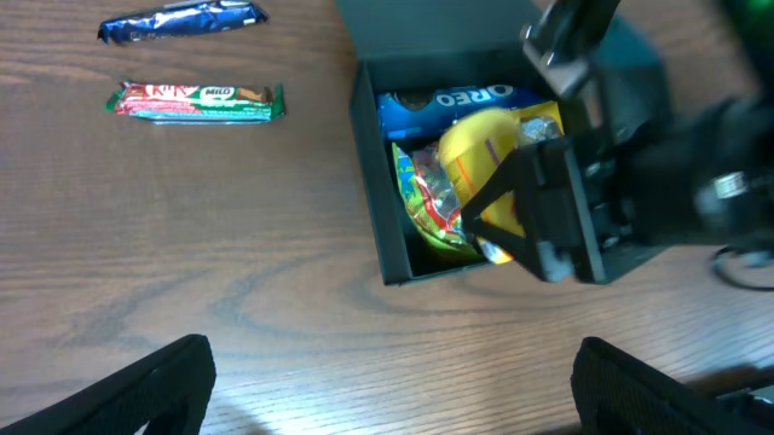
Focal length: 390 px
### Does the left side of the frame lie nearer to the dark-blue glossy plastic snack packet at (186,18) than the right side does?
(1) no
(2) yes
(2)

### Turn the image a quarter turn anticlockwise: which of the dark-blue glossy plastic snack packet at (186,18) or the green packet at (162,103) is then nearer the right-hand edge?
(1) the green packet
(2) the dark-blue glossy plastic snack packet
(1)

